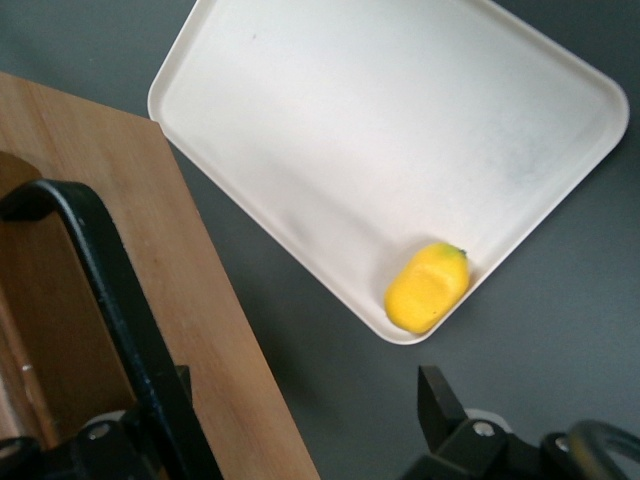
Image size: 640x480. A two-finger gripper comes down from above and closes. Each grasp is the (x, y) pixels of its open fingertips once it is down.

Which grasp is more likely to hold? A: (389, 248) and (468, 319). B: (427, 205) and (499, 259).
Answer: A

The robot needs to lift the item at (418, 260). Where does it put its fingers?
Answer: [[395, 256], [462, 311]]

